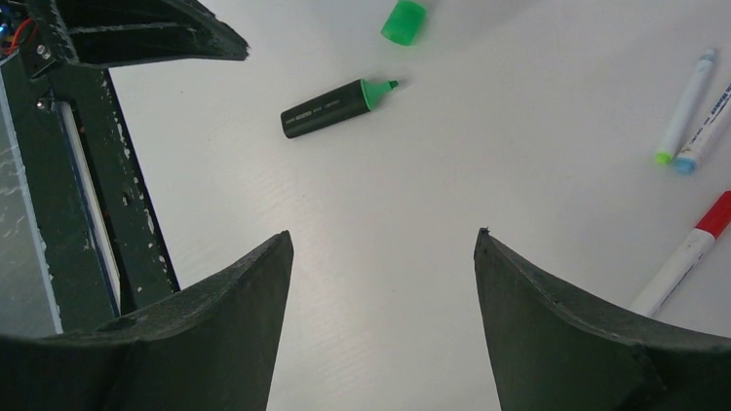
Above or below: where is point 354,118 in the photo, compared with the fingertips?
above
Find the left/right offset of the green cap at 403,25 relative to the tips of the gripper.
14 millimetres to the right
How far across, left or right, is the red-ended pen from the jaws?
193 millimetres to the right
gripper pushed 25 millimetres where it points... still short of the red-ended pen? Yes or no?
yes
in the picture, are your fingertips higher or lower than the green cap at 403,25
lower
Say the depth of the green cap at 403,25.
around 324 millimetres
